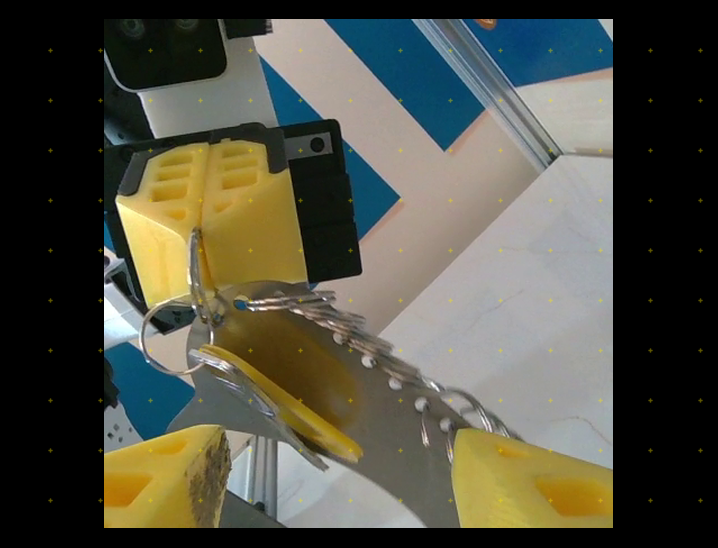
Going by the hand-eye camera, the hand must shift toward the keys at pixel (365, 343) up.
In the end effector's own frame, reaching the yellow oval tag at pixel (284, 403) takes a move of 1.3cm left, 0.0cm up and 1.3cm forward.
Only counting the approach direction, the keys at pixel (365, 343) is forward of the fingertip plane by 2.3cm.
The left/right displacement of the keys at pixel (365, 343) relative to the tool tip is 0.6cm right.
